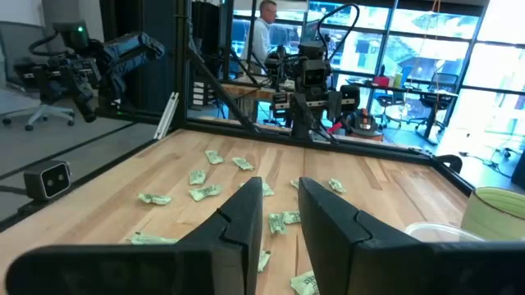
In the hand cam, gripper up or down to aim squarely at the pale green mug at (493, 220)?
Down
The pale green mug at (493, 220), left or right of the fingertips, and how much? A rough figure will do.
Right by 26 cm
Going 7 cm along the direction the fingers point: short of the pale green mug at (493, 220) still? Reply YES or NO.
YES
